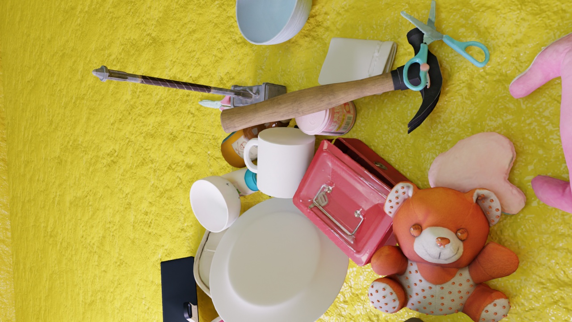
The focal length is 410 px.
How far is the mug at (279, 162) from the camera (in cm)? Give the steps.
Edge pixels: (243, 157), (313, 157)
True span across the line of sight ≈ 11.5 cm
Apparent span = 313 - 243 = 70 px
Depth = focal length × true span / apparent span = 410 × 11.5 / 70 = 67.4 cm
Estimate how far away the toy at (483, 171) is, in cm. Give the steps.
Edge pixels: (428, 170), (524, 205)
True span across the line of sight ≈ 12.3 cm
Apparent span = √((524 - 428)² + (205 - 170)²) = 102 px
Depth = focal length × true span / apparent span = 410 × 12.3 / 102 = 49.4 cm
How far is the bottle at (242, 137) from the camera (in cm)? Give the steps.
Edge pixels: (226, 161), (290, 119)
True span across the line of sight ≈ 14.0 cm
Apparent span = √((290 - 226)² + (161 - 119)²) = 77 px
Depth = focal length × true span / apparent span = 410 × 14.0 / 77 = 74.5 cm
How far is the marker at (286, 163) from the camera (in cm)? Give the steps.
Edge pixels: (285, 127), (282, 198)
True span across the line of sight ≈ 12.7 cm
Apparent span = √((285 - 282)² + (198 - 127)²) = 71 px
Depth = focal length × true span / apparent span = 410 × 12.7 / 71 = 73.3 cm
